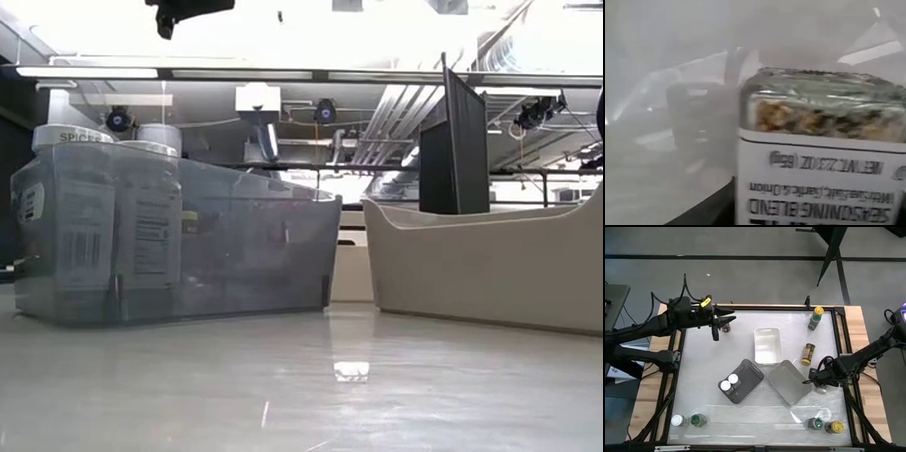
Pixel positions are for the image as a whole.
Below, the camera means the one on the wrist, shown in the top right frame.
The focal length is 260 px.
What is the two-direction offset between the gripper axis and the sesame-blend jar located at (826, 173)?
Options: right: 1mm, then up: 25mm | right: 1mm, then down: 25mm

right: 1mm, then up: 25mm

